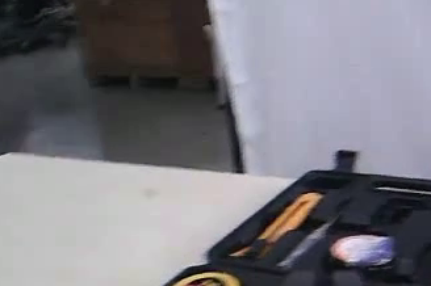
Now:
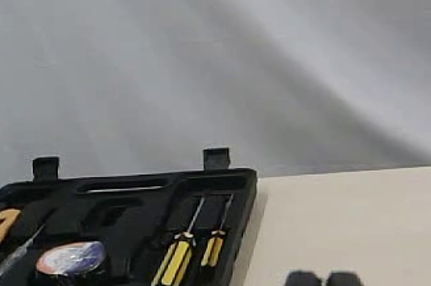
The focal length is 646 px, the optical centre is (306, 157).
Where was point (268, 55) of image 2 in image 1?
out of view
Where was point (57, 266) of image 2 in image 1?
[350, 254]
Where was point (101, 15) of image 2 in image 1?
[403, 19]
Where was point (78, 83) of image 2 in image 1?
[371, 82]
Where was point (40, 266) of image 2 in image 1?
[334, 251]
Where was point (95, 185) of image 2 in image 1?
[386, 183]
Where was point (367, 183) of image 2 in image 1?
out of view
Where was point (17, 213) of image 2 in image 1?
[319, 198]
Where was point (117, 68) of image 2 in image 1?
[409, 71]
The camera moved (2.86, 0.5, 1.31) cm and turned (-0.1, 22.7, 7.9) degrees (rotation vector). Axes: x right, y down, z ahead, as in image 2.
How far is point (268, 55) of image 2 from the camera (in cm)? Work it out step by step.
In image 1: out of view, so can't triangulate
Depth ≈ 108.3 cm
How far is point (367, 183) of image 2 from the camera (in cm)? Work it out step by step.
In image 1: out of view, so can't triangulate
Depth ≈ 67.5 cm
